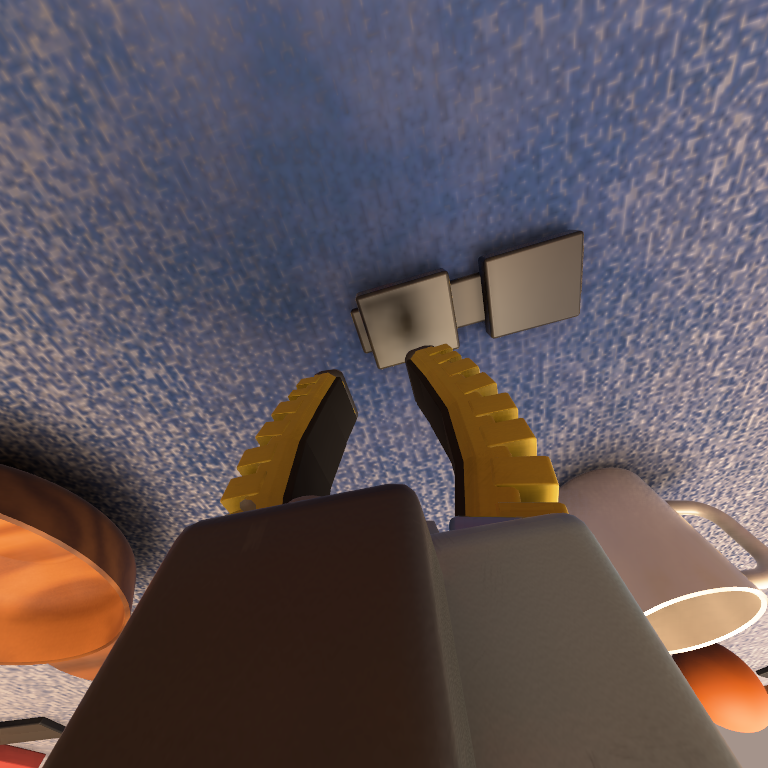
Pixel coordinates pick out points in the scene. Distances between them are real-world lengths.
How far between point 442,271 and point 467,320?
0.035 meters

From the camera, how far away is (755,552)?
8.14 inches

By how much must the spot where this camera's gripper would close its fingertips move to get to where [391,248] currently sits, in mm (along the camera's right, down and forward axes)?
(6, -74, 18)

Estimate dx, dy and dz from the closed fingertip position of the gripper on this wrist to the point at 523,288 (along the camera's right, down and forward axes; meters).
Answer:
(0.075, -0.053, 0.017)

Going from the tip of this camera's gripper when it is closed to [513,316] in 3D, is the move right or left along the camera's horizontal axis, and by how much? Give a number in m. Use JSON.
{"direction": "right", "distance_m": 0.073}

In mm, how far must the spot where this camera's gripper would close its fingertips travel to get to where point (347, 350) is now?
56

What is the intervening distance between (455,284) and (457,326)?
2.4 cm

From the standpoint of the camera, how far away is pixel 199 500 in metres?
0.246

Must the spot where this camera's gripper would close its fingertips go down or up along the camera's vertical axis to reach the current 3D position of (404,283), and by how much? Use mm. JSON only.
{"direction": "up", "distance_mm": 54}

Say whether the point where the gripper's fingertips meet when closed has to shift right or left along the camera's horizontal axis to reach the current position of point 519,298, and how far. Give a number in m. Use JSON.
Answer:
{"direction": "right", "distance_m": 0.074}

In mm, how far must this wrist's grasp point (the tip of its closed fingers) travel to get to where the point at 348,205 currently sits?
93

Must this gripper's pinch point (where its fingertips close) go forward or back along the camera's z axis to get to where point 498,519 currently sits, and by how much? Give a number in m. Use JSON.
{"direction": "back", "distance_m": 0.083}

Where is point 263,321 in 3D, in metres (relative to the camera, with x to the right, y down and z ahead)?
(-0.070, -0.036, 0.177)

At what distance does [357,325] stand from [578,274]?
0.120m

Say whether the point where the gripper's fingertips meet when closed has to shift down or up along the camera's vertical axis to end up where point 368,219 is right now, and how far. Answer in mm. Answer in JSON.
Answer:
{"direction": "up", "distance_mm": 86}

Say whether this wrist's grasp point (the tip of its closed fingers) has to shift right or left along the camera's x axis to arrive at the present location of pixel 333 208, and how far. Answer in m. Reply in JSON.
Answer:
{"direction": "left", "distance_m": 0.023}

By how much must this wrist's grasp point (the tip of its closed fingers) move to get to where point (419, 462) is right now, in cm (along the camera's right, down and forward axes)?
(3.0, 5.9, 9.6)

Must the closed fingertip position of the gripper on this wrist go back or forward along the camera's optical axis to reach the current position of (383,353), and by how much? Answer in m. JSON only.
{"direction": "forward", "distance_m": 0.032}

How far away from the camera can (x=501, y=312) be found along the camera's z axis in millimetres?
166

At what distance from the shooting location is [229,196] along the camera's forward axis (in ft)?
0.478
